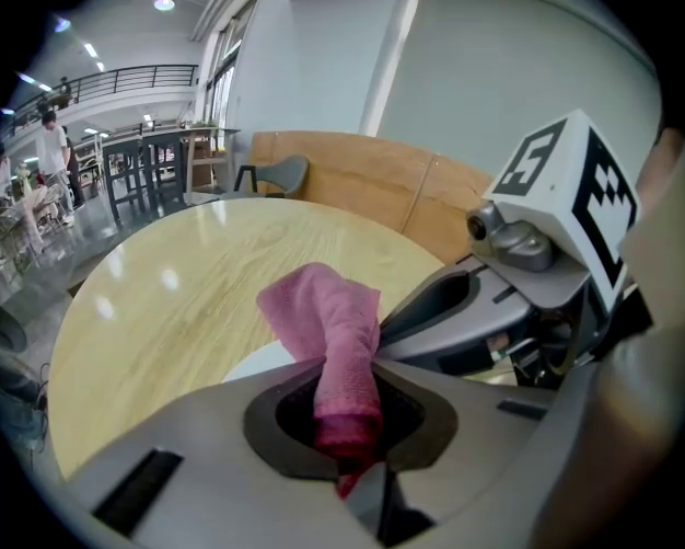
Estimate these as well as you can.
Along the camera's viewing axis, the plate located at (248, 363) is 100mm out.
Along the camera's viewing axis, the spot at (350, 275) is 216mm out.
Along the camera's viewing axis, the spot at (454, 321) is 80mm out.
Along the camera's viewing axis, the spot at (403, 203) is 767mm out.
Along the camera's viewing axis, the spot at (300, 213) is 342mm out.
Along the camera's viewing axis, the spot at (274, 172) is 1071mm out.
